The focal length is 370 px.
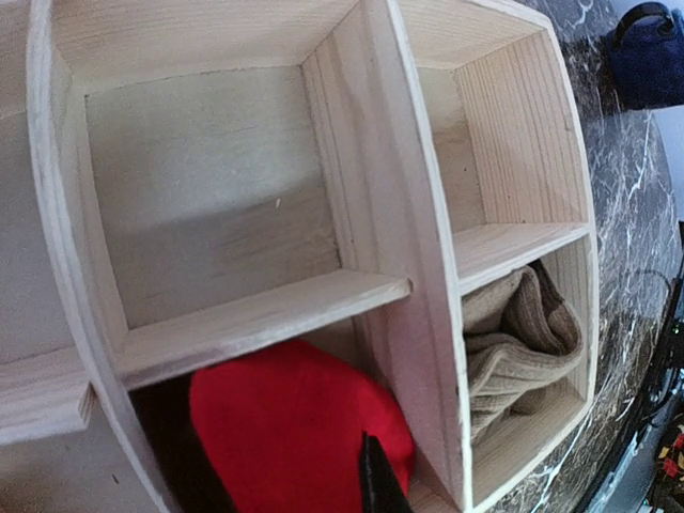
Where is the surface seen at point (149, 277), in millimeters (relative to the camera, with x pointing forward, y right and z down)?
(95, -52, 5)

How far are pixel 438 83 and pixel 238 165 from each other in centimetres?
9.0

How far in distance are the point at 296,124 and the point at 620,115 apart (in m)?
0.32

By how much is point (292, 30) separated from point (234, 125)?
3.4cm

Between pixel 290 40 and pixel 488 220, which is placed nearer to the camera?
pixel 290 40

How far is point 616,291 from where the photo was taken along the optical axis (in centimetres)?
23.9

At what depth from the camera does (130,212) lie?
9.2 cm

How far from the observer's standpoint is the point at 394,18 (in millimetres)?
69

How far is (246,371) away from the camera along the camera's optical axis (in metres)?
0.08

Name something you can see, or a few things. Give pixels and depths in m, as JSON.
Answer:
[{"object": "bright red fabric sock", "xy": [290, 410], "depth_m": 0.084}]

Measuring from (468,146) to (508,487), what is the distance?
13.4 centimetres

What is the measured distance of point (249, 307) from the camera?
0.312 ft

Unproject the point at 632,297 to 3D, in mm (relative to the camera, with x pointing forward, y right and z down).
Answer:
(261, 277, 37)

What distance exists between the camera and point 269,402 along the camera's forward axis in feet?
0.27

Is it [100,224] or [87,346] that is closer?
[87,346]

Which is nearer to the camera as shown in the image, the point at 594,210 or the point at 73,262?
the point at 73,262

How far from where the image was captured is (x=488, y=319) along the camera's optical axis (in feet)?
0.39

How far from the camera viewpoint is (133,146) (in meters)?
0.09
